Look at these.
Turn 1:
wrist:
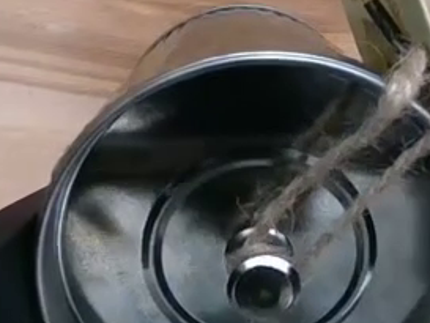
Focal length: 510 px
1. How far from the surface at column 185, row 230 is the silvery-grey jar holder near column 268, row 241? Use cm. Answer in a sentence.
In the real scene, the silvery-grey jar holder near column 268, row 241 and the surface at column 185, row 230 are separated by 1.4 centimetres, point to point.
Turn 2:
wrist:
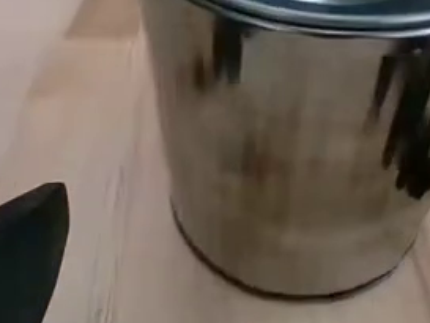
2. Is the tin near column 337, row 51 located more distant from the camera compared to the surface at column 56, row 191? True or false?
False
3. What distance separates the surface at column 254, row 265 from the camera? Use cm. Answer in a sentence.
The surface at column 254, row 265 is at a depth of 12.9 centimetres.
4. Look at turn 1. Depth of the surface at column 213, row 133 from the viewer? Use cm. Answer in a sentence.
In camera coordinates, the surface at column 213, row 133 has a depth of 8.3 centimetres.
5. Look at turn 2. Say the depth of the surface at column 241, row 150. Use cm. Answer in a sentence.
The depth at the surface at column 241, row 150 is 9.7 centimetres.
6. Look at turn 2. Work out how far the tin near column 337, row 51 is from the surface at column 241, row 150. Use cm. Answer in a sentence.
Measured in 3D, the distance from the tin near column 337, row 51 to the surface at column 241, row 150 is 3.1 centimetres.
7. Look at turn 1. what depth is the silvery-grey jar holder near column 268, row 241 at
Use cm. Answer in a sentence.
The silvery-grey jar holder near column 268, row 241 sits 8.4 centimetres from the camera.
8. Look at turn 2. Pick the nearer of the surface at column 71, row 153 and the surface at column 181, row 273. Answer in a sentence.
Between the surface at column 71, row 153 and the surface at column 181, row 273, the one more in the foreground is the surface at column 181, row 273.
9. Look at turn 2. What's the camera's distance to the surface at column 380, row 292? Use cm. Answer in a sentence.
Measured from the camera, the surface at column 380, row 292 is 14.4 centimetres away.
